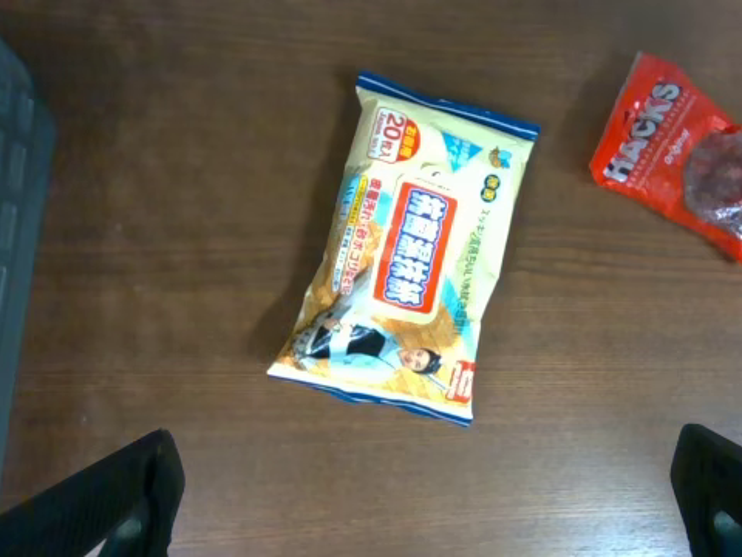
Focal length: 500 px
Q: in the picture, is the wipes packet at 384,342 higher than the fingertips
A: yes
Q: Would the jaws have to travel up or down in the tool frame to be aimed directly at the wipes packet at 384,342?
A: down
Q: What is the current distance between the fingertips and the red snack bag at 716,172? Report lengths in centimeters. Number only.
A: 37.3
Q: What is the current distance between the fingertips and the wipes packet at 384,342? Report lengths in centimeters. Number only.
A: 22.9
